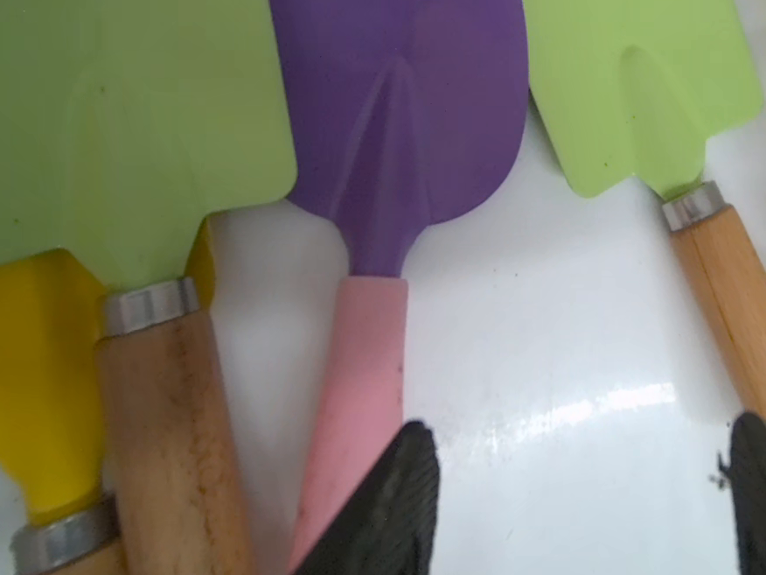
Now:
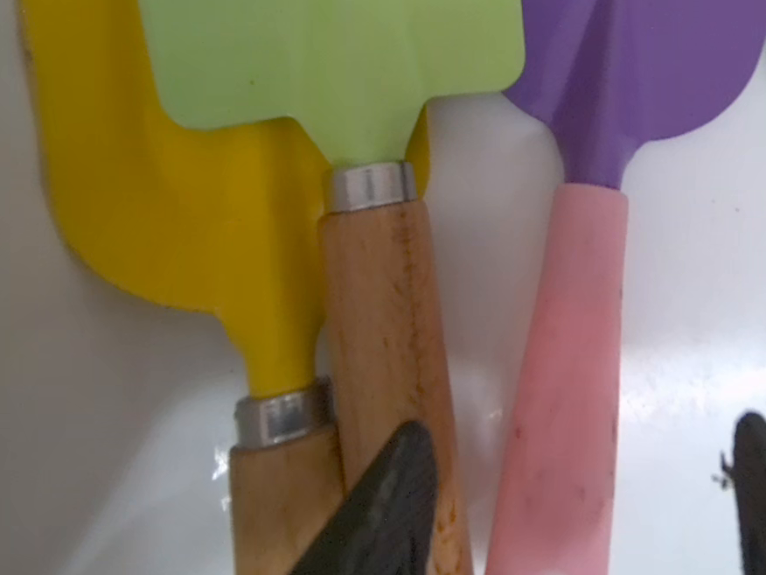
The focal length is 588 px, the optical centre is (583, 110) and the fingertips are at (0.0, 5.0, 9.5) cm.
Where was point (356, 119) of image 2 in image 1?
[129, 245]
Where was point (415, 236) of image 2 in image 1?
[194, 347]
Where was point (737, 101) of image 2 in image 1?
[505, 183]
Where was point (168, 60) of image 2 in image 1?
out of view
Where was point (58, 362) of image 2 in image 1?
out of view
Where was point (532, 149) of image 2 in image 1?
[320, 245]
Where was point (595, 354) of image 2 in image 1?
[374, 429]
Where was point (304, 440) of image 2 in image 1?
[87, 558]
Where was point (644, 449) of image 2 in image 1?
[448, 499]
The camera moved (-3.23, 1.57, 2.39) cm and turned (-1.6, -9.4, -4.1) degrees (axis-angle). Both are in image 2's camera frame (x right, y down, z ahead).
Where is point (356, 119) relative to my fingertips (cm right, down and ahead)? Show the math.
In image 1: (129, 245)
Lens distortion: small
With the camera's turn undone = (129, 245) rotated by (1.6, 9.4, 4.1) degrees = (262, 189)
Disparity in x = 262 − 356 = -94 px
Pixels from centre = 262 − 583 = -321 px
Depth = (focal length × move right − pixels from centre × move ahead) / disparity = (588 × (-3.23) − (-321) × 2.39) / (-94) = (-1899.24 − (-767.19)) / (-94) = -1132.05 / (-94) = 12.0 cm
Right of the camera = (x − centre x) × depth / focal length = (356 − 583) × 12.0 / 588 = -4.6 cm
Down from the camera = (y − centre y) × depth / focal length = (119 − 110) × 12.0 / 588 = 0.2 cm
Offset = (right, down, depth) − fingertips = (-4.6, 0.2, 12.0) − (0.0, 5.0, 9.5) = (-4.6, -4.8, 2.5) cm
Would the fingertips close on that exact spot? no
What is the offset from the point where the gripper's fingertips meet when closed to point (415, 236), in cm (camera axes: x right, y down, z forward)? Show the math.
In image 1: (194, 347)
Lens distortion: small
With the camera's turn undone = (194, 347) rotated by (1.6, 9.4, 4.1) degrees = (310, 286)
Disparity in x = 310 − 415 = -105 px
Pixels from centre = 310 − 583 = -273 px
Depth = (focal length × move right − pixels from centre × move ahead) / disparity = (588 × (-3.23) − (-273) × 2.39) / (-105) = (-1899.24 − (-652.47)) / (-105) = -1246.77 / (-105) = 11.9 cm
Right of the camera ≈ -3.4 cm
Down from the camera ≈ 2.4 cm
Offset = (right, down, depth) − fingertips = (-3.4, 2.4, 11.9) − (0.0, 5.0, 9.5) = (-3.4, -2.6, 2.4) cm
Would the fingertips close on that exact spot? no
